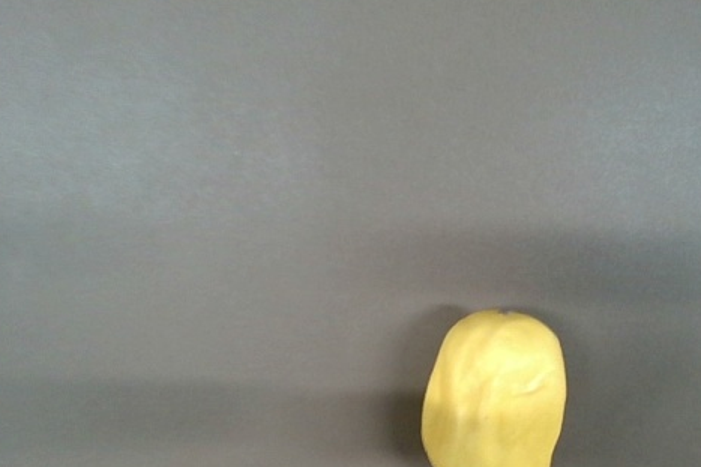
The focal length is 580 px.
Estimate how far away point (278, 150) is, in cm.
24.9
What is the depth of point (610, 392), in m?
0.273
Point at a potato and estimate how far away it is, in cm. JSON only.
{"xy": [494, 404], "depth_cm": 21.7}
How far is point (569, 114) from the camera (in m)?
0.250
